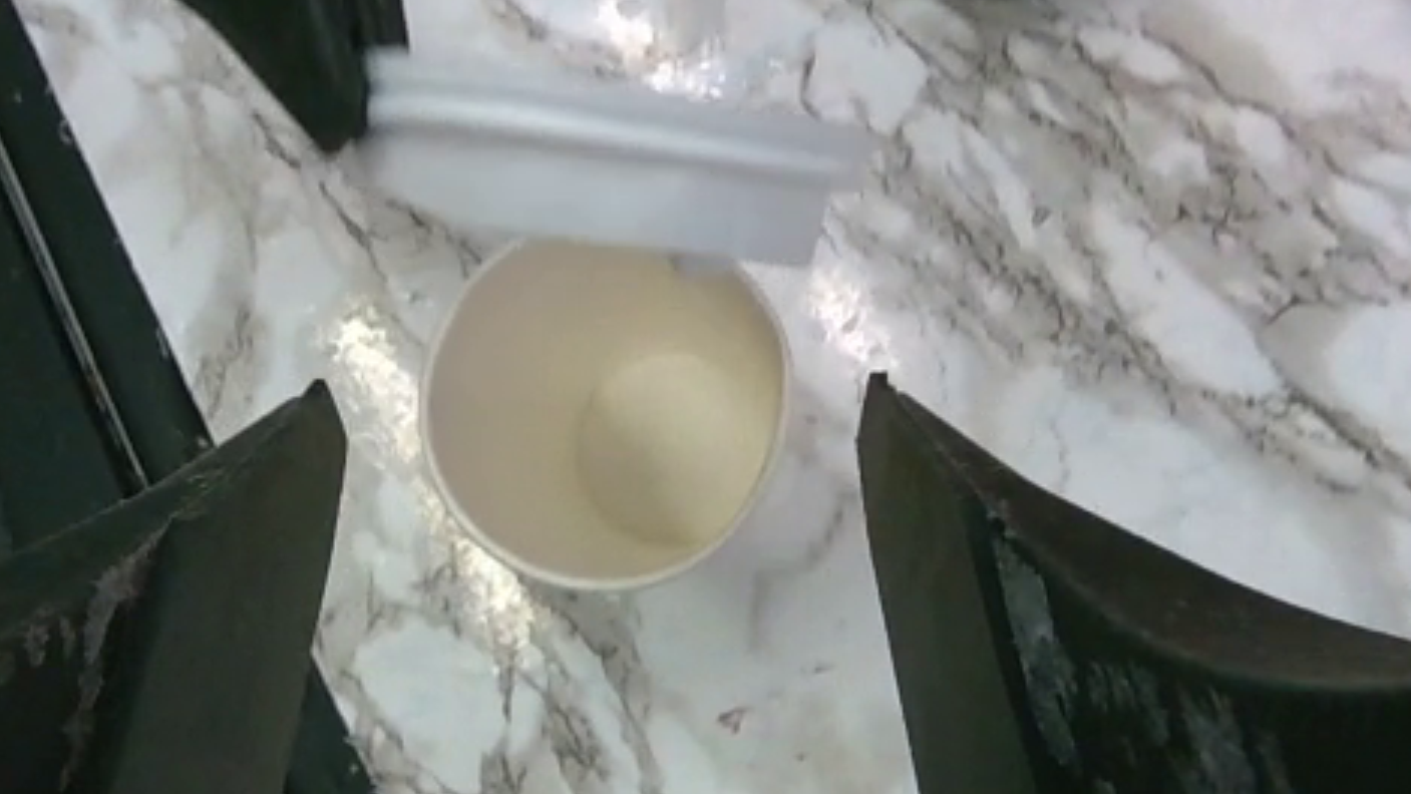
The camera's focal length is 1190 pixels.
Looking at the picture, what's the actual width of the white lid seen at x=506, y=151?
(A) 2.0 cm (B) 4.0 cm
A
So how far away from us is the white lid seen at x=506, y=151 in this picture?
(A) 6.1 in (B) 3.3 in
A
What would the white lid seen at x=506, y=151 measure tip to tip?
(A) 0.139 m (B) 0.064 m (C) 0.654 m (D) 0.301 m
B
